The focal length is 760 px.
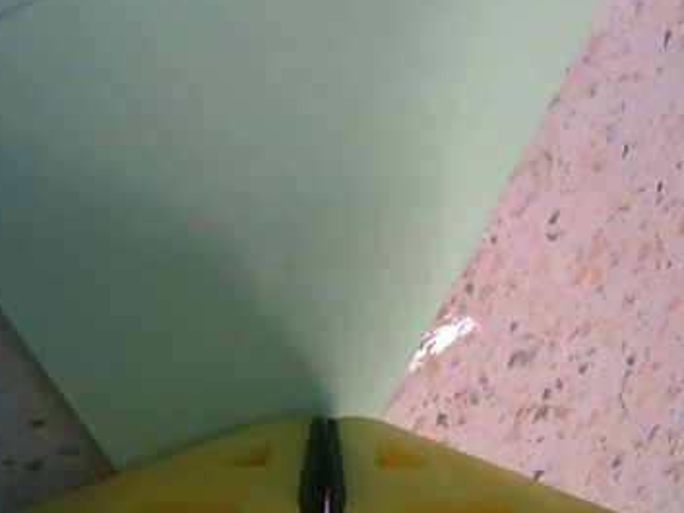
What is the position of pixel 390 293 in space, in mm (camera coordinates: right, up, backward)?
(6, -4, -94)

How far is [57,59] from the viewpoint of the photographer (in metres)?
0.06

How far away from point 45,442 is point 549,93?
72mm

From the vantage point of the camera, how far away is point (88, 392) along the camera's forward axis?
2.91 inches

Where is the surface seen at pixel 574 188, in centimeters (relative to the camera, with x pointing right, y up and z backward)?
(3.3, 1.0, -10.8)

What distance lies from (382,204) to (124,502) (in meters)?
0.04

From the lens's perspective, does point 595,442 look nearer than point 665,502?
Yes

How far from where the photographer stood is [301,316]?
0.09 metres

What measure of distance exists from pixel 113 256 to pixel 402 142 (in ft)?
0.11

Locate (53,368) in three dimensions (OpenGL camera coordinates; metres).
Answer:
(-0.027, -0.010, -0.071)

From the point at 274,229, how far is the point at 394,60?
22 millimetres

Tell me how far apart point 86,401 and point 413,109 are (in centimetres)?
4.6

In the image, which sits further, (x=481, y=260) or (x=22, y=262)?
(x=481, y=260)

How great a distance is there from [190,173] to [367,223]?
0.079 feet

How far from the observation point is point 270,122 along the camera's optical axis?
0.241ft

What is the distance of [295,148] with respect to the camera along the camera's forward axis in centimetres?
7.7

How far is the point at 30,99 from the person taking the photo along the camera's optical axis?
5.9cm

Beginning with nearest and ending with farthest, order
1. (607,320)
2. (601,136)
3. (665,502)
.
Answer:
(601,136) → (607,320) → (665,502)

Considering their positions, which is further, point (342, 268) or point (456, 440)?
point (456, 440)

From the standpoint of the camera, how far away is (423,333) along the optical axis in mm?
100

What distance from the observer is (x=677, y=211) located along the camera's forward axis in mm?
127

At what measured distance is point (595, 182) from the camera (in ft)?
0.36

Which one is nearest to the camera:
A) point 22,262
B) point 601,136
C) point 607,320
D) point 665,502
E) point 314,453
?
point 22,262
